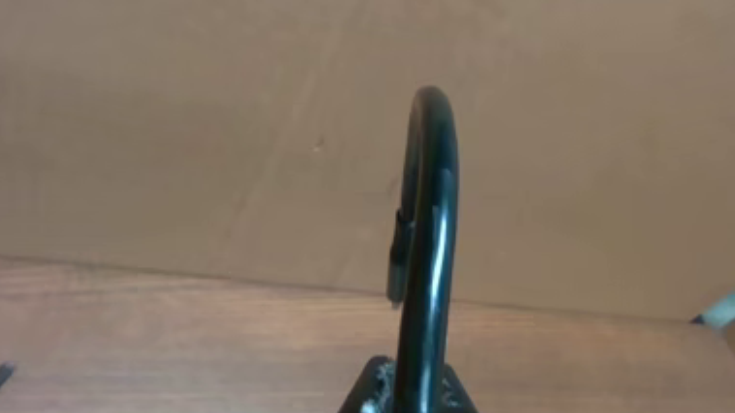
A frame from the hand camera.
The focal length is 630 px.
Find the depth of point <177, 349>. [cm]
approx. 68.1cm
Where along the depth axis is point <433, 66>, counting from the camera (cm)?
approx. 57.0cm
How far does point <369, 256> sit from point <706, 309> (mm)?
approx. 648mm
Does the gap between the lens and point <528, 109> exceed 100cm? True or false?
false
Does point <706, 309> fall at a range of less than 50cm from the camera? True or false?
false
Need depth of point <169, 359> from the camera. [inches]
approx. 26.4in
